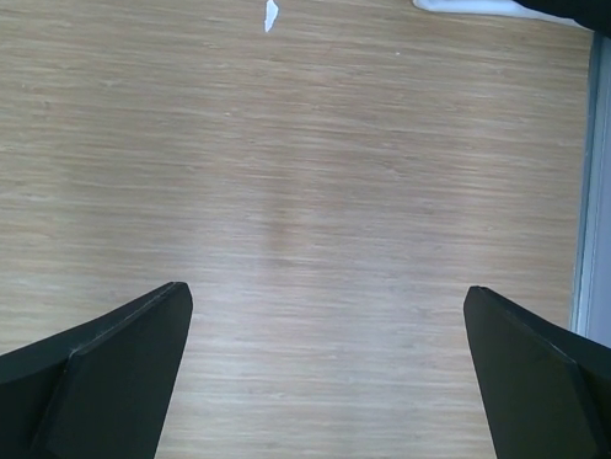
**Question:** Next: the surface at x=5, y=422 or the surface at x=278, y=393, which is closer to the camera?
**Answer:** the surface at x=5, y=422

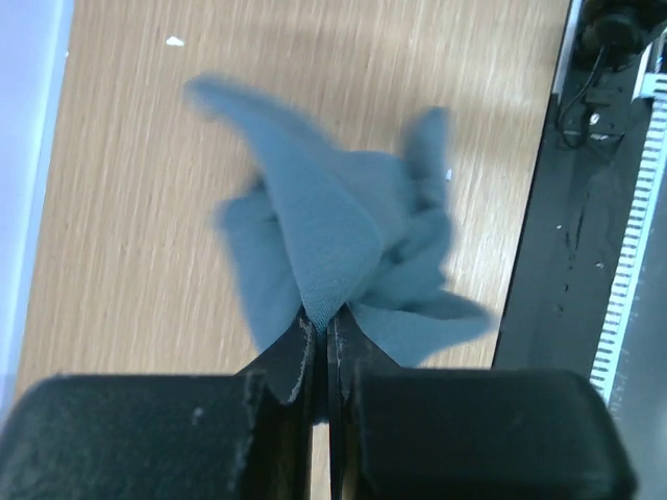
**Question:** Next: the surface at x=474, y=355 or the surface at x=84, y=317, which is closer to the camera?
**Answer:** the surface at x=474, y=355

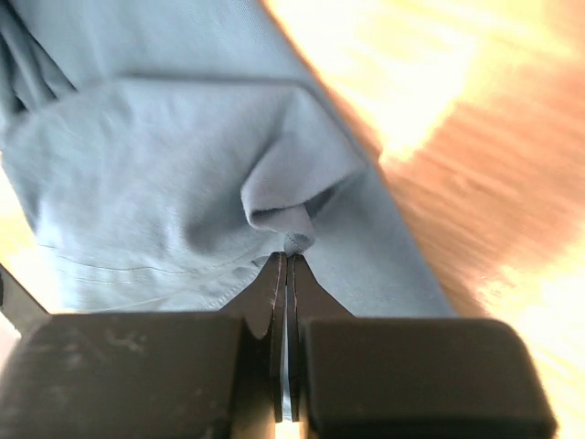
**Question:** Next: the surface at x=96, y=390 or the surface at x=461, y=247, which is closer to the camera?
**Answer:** the surface at x=96, y=390

